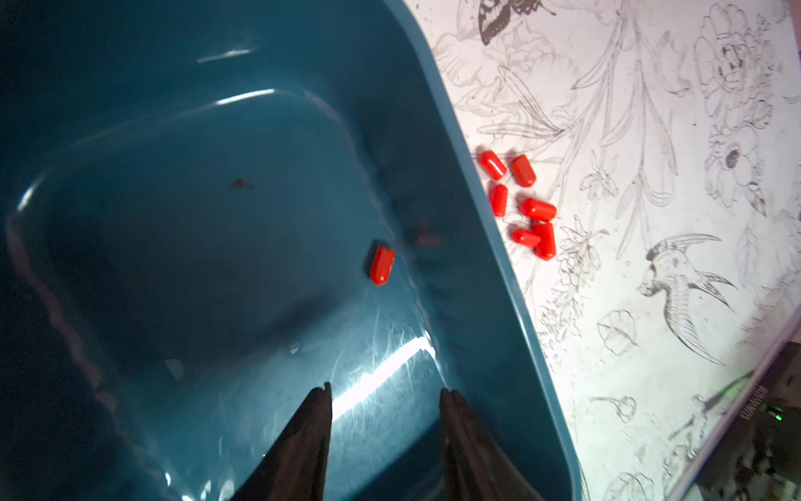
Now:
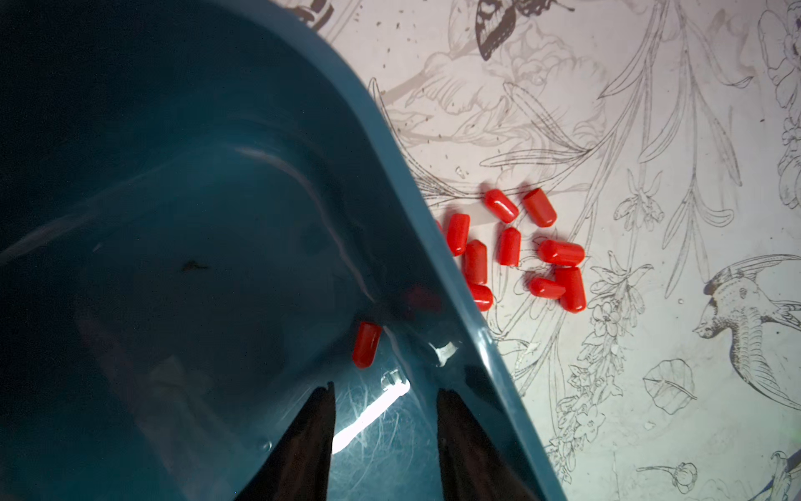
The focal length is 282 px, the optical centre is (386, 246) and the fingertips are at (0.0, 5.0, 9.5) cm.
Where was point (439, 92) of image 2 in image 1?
[447, 66]
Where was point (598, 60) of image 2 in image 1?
[573, 58]
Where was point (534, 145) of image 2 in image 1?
[520, 120]
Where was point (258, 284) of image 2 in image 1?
[296, 204]
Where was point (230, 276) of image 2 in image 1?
[272, 195]
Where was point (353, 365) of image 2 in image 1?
[371, 282]
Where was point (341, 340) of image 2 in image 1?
[362, 260]
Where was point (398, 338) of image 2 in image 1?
[409, 262]
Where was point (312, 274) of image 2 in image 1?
[342, 200]
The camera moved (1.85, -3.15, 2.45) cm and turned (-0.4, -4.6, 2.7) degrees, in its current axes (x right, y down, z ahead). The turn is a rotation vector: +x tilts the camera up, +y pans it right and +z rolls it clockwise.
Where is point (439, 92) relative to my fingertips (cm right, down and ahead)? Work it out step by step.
Match in image 1: (447, 66)
Lens distortion: small, but non-square pixels can throw off triangulation
Depth ≈ 13.2 cm
Right of the camera ≈ 2.5 cm
Down from the camera ≈ -6.8 cm
Offset = (right, down, depth) - fingertips = (2.5, -6.8, 13.2) - (0.0, 5.0, 9.5) = (2.5, -11.8, 3.7) cm
Is that point where the fingertips would close? no
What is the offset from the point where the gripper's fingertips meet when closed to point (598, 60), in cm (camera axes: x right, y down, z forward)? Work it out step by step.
Match in image 1: (573, 58)
Lens distortion: small, but non-square pixels can throw off triangulation
Depth ≈ 15.7 cm
Right of the camera ≈ 11.9 cm
Down from the camera ≈ -9.7 cm
Offset = (right, down, depth) - fingertips = (11.9, -9.7, 15.7) - (0.0, 5.0, 9.5) = (11.9, -14.7, 6.2) cm
Is that point where the fingertips would close? no
